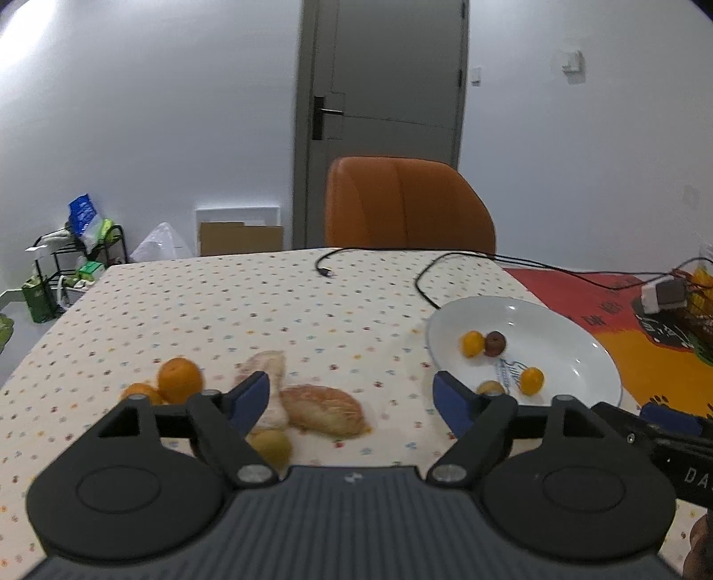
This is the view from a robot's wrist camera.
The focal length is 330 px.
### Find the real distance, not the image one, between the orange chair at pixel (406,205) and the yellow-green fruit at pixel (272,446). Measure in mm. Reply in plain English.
The estimated distance from the yellow-green fruit at pixel (272,446) to the orange chair at pixel (406,205) is 656 mm.

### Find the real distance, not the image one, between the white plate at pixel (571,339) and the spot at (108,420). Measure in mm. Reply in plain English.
The estimated distance from the spot at (108,420) to the white plate at pixel (571,339) is 397 mm.

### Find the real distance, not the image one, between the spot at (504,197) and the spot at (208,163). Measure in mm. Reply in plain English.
The estimated distance from the spot at (208,163) to the spot at (504,197) is 1421 mm.

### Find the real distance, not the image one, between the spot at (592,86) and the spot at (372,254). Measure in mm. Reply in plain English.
The estimated distance from the spot at (372,254) to the spot at (592,86) is 946 mm.

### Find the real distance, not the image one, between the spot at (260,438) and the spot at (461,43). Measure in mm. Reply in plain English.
The estimated distance from the spot at (461,43) to the spot at (260,438) is 1969 mm.

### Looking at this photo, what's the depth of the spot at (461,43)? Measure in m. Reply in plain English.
Along the camera's viewing axis, the spot at (461,43) is 1.335 m out.

